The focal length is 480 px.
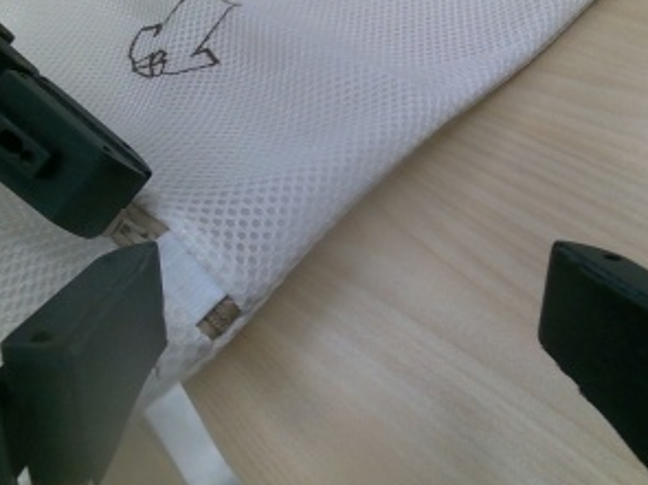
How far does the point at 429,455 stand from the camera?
0.143 meters

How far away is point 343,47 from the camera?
224 millimetres

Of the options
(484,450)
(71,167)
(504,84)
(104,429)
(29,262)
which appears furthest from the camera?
(504,84)

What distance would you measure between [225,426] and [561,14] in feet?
0.738

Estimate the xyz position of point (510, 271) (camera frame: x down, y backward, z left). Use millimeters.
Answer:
(10, -168, -65)

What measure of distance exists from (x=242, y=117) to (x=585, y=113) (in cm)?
14.3

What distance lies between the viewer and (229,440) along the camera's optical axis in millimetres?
150

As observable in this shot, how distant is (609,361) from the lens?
0.268 feet

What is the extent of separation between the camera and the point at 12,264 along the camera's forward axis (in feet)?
0.534

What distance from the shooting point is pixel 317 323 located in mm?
166

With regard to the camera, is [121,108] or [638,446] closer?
[638,446]

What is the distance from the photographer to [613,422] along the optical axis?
0.082 m

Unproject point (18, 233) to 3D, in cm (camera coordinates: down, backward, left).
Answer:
(-0.3, -16.9, 11.1)

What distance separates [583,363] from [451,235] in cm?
9.2

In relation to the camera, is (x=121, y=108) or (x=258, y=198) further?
(x=121, y=108)

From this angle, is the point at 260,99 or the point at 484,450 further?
the point at 260,99

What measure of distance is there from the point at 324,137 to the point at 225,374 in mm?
98

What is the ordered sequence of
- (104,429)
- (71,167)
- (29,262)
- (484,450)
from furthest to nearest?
(29,262), (484,450), (71,167), (104,429)

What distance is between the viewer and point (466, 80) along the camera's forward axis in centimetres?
20.1

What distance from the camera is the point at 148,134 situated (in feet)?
0.664

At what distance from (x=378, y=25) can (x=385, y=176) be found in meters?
0.088

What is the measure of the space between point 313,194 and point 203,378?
0.240 feet

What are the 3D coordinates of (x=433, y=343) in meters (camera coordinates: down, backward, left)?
(0.033, -0.159, -0.036)
